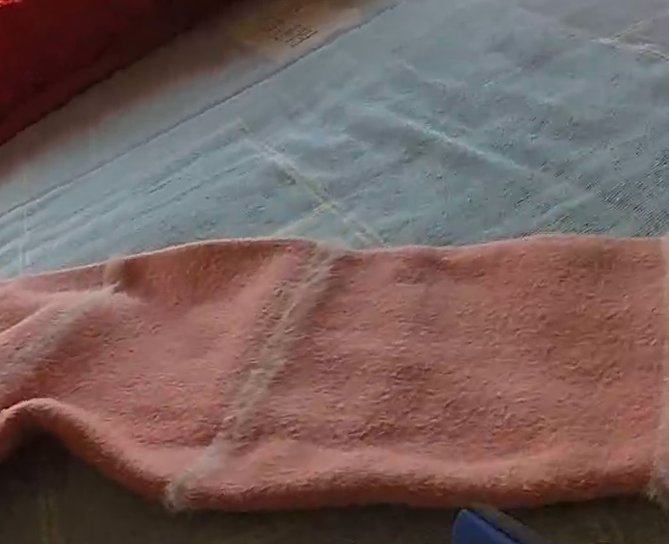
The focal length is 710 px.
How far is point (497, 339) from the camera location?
224 mm

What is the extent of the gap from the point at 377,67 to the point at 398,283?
0.223m

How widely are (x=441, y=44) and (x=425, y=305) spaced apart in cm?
24.7

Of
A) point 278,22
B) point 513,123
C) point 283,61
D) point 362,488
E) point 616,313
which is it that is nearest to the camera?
point 362,488

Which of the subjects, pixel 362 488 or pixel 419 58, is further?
pixel 419 58

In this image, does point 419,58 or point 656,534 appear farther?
point 419,58

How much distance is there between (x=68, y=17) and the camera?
24.01 inches

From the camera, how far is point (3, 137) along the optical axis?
627mm

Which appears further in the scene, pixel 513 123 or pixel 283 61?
pixel 283 61

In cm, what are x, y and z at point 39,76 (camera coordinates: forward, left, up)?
(62.7, 27.3, 19.2)

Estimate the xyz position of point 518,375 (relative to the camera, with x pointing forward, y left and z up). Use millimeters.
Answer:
(211, -56, -30)

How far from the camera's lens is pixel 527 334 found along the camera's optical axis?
8.73 inches

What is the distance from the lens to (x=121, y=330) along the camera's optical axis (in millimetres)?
295

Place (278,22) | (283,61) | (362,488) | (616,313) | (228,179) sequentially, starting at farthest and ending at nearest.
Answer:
(278,22), (283,61), (228,179), (616,313), (362,488)

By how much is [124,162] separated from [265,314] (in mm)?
253

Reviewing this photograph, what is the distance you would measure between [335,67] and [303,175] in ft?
0.432

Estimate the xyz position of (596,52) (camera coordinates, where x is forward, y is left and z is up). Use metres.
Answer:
(0.365, -0.146, 0.121)

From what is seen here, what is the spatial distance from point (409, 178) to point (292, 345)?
0.380 feet

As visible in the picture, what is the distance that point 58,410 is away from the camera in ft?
0.747

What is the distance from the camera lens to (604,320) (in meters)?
0.214

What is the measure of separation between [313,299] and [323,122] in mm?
170

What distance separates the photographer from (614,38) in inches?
14.64

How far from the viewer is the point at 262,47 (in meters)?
0.552
